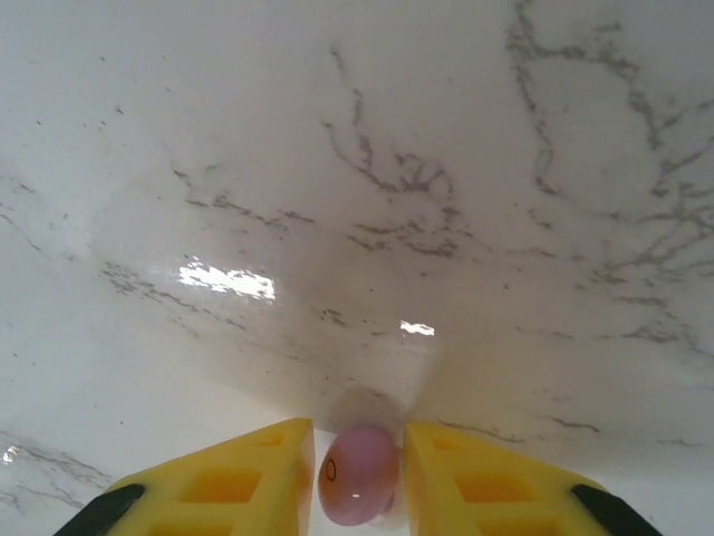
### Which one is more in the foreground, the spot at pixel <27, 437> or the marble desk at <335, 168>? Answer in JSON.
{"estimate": "marble desk at <335, 168>"}

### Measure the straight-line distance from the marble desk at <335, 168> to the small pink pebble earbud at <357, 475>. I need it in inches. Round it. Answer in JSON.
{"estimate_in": 2}

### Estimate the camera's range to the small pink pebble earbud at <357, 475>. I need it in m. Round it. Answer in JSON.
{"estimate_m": 0.08}

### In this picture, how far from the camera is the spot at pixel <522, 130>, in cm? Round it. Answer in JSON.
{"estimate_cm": 6}

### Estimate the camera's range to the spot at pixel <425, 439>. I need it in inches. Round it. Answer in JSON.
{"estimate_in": 3}

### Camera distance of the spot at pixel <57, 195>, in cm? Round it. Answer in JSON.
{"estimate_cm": 8}

